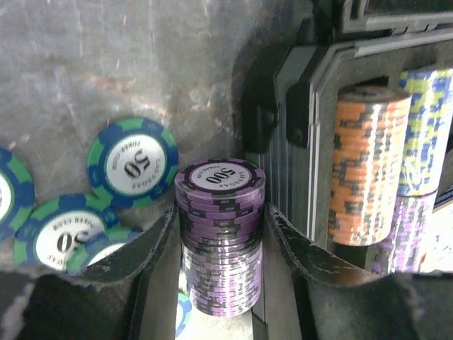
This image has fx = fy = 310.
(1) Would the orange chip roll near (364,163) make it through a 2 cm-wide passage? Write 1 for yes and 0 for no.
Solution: 0
